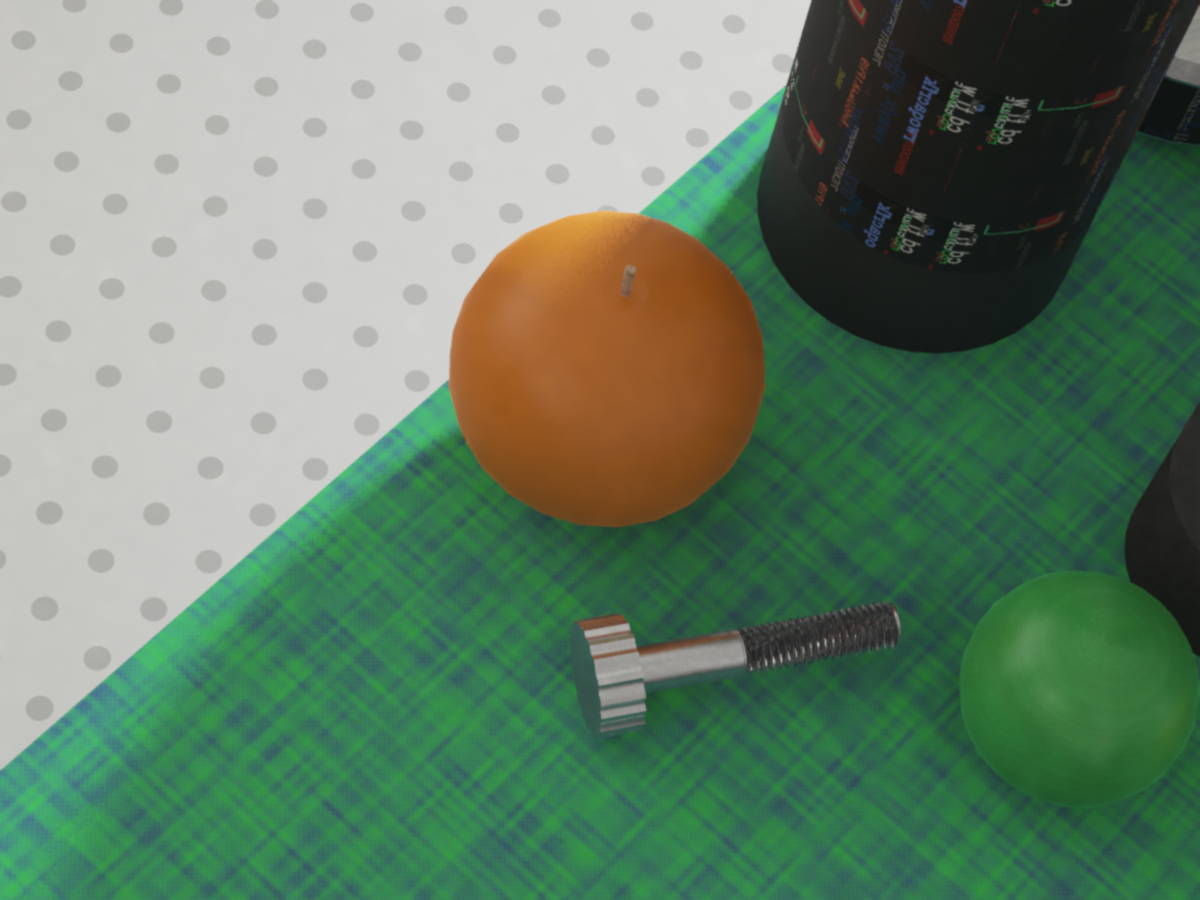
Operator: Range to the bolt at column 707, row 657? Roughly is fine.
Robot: 67 cm
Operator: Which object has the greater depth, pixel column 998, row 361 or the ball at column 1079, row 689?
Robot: pixel column 998, row 361
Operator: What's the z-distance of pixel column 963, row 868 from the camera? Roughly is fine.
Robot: 68 cm
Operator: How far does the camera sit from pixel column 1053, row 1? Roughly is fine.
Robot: 61 cm
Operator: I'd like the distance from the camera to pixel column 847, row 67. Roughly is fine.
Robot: 67 cm
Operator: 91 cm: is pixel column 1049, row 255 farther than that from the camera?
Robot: no
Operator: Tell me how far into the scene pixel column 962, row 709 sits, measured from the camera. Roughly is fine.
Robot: 67 cm
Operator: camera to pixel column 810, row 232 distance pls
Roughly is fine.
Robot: 73 cm
